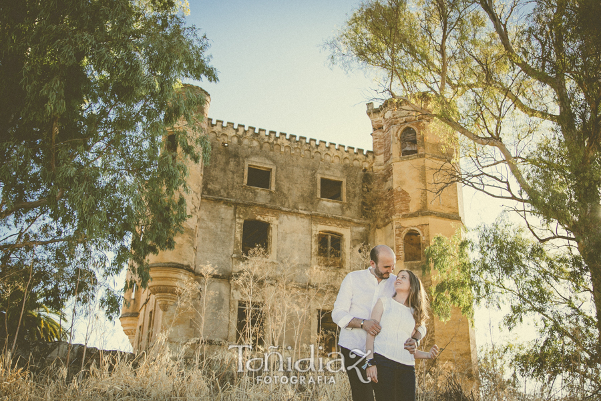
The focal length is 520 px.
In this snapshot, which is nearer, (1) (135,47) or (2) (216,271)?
(1) (135,47)

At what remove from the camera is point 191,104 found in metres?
12.8

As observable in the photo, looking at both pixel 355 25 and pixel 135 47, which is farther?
pixel 355 25

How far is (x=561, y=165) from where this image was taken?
1139 centimetres

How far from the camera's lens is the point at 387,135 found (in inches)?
854

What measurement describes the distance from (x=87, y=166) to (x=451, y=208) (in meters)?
13.3

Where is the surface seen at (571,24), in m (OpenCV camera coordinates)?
(6.22, -4.03, 11.85)

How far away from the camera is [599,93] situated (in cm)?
1156

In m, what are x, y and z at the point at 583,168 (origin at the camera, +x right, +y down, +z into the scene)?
(6.11, -0.69, 11.17)

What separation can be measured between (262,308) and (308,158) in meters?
8.59

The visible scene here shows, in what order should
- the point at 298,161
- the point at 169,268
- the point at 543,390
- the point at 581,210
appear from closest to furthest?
1. the point at 543,390
2. the point at 581,210
3. the point at 169,268
4. the point at 298,161

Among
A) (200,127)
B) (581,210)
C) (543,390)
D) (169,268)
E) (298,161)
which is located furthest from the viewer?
(298,161)

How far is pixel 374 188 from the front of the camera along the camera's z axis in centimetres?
2138

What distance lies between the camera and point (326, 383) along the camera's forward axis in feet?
22.8

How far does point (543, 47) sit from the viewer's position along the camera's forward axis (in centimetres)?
1253

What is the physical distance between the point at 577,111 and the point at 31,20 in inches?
485

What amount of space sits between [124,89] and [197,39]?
231cm

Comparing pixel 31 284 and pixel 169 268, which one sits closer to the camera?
pixel 31 284

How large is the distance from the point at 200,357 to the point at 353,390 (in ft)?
30.2

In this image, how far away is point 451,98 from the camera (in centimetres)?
1391

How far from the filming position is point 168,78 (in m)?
12.1

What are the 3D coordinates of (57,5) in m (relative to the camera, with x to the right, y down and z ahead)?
(-5.22, -4.17, 11.09)

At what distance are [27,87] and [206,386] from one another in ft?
25.7
